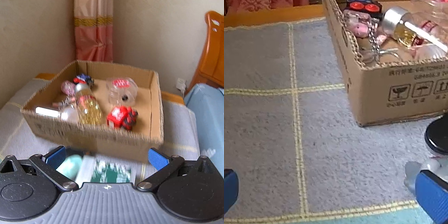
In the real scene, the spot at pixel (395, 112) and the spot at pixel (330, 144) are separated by 7.1 centimeters, point to point.
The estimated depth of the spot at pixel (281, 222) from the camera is 23.0 centimeters.
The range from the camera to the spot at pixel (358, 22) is 36.1 centimeters.
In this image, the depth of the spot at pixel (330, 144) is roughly 28.5 centimeters.
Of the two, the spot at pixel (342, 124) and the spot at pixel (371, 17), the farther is the spot at pixel (371, 17).
